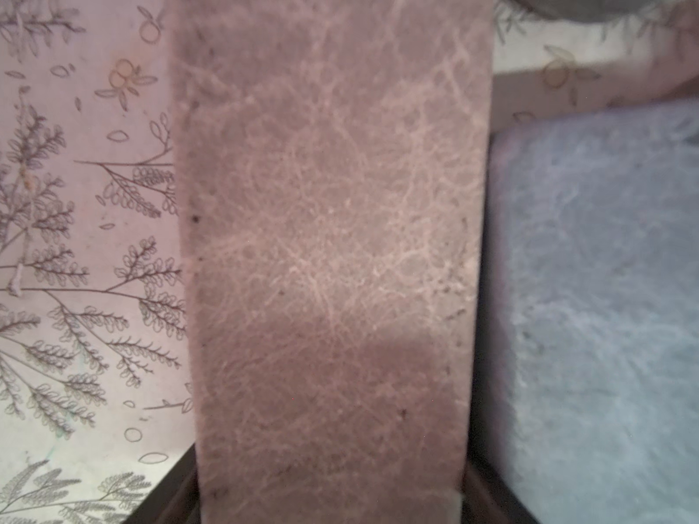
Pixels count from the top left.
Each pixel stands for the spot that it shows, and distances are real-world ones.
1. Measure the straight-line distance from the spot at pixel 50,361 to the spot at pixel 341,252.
Around 11.9 cm
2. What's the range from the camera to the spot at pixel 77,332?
Around 10.1 cm
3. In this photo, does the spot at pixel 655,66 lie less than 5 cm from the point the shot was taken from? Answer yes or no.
No
